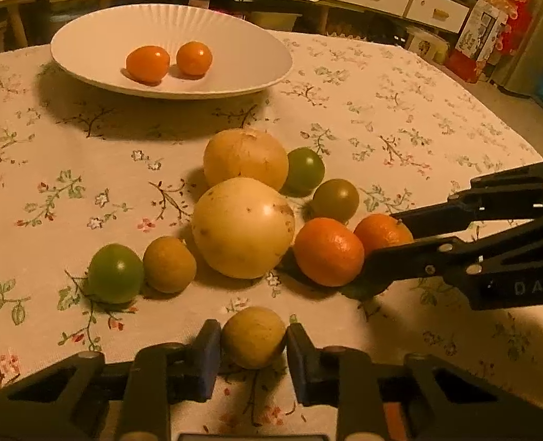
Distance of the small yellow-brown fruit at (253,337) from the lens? 14.7 centimeters
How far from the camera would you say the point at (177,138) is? 26.7 centimeters
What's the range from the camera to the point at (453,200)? 21.4 centimeters
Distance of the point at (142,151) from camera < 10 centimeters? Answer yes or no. no
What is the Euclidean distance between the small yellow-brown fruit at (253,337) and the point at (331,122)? 23.4 centimeters
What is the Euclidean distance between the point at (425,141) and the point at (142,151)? 27.1 centimeters
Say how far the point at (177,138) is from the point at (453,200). 19.1 centimeters
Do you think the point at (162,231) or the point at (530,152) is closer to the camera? the point at (162,231)
